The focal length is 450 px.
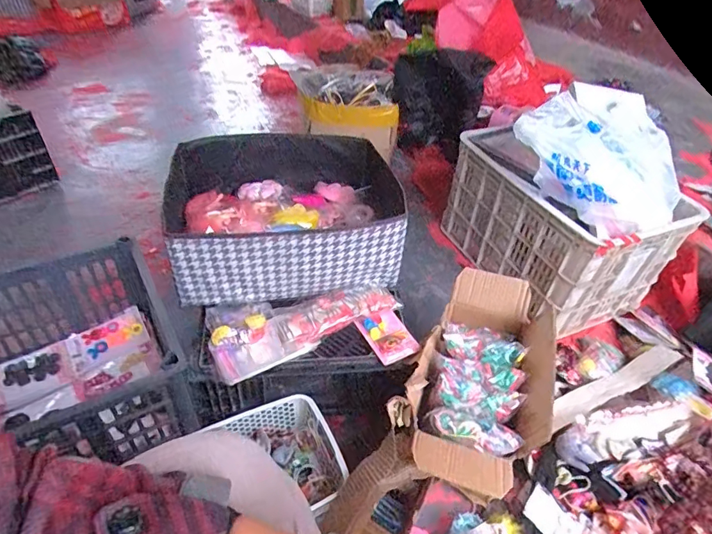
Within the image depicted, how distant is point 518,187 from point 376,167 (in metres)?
0.336

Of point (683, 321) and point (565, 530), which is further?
point (683, 321)

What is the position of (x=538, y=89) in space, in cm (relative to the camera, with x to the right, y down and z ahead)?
(62.6, -61.1, 155.3)

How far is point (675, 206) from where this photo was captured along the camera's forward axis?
97.8 cm

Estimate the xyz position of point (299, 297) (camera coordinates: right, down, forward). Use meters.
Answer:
(-0.106, 0.057, 0.853)

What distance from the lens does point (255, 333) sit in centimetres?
77.3

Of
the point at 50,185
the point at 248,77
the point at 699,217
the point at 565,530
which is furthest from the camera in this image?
the point at 248,77

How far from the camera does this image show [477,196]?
1175 mm

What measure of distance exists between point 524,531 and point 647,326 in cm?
63.3

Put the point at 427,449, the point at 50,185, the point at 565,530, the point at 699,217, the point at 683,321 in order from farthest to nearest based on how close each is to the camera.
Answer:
the point at 50,185 > the point at 683,321 > the point at 699,217 > the point at 565,530 > the point at 427,449

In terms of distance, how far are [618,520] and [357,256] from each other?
0.607 metres

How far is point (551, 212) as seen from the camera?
3.157ft

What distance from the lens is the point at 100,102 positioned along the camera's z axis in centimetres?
186.5

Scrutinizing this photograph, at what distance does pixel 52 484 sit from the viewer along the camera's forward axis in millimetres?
265

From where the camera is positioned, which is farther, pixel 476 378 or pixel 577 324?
pixel 577 324

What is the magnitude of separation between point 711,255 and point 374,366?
925 mm

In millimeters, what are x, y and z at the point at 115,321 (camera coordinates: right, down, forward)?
(-485, 109, 911)

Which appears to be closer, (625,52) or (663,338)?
(663,338)

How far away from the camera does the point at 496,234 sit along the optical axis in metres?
1.161

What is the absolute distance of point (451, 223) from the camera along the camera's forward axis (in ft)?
4.289

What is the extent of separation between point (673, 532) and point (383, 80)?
4.555 ft

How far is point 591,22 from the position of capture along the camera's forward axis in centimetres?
236.9

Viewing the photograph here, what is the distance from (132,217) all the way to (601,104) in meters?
1.325
